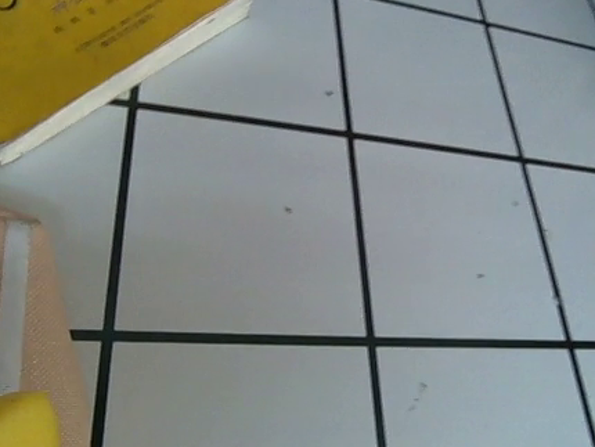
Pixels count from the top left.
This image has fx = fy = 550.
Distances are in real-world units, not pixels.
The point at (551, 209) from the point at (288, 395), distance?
17.2 cm
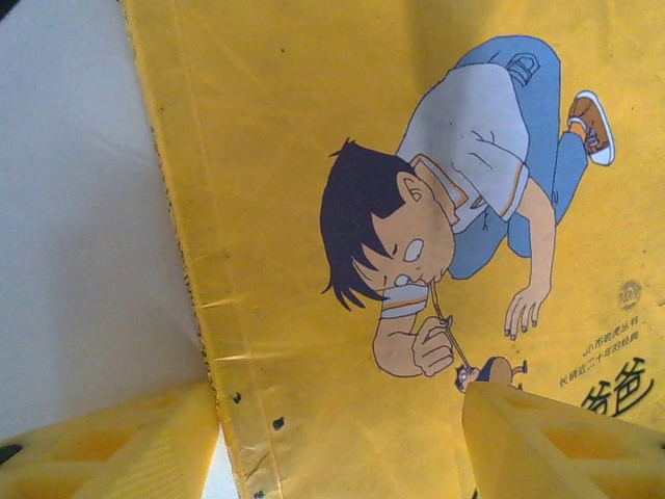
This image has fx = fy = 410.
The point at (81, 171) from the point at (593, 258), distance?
13.4 cm
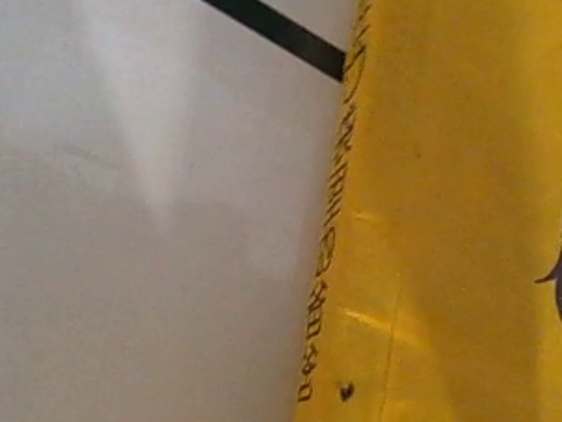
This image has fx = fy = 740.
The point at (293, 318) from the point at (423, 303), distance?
1.8 cm
